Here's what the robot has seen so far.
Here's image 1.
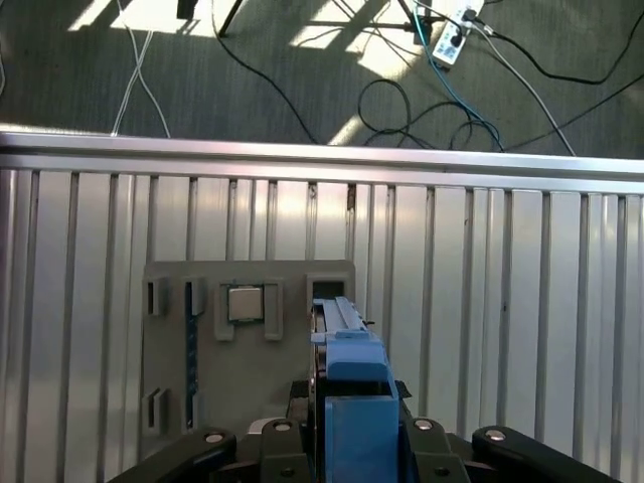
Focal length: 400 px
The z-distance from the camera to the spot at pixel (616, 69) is 128 centimetres.
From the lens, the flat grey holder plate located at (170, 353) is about 39 centimetres away.
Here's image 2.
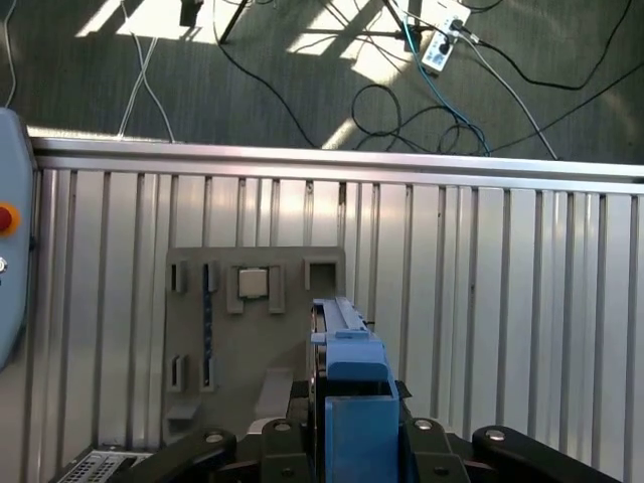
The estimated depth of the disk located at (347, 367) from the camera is 12 centimetres.
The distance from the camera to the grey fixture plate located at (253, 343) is 46 centimetres.
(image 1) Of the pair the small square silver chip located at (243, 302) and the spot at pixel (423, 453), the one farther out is the small square silver chip located at (243, 302).
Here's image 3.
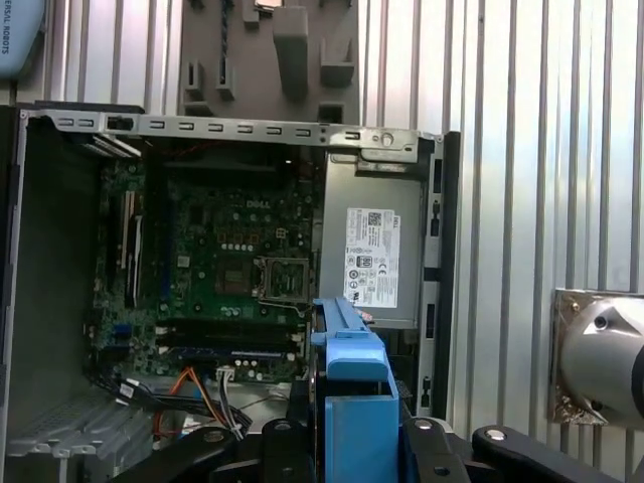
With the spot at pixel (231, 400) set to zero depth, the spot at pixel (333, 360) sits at -31 centimetres.
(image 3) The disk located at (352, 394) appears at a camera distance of 12 centimetres.
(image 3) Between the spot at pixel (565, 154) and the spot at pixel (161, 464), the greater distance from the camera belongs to the spot at pixel (565, 154).
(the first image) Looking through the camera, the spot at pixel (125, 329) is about 40 centimetres away.
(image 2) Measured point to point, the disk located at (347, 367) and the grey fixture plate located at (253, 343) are 36 centimetres apart.
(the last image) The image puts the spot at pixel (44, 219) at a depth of 35 centimetres.
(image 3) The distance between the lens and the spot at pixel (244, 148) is 31 centimetres.
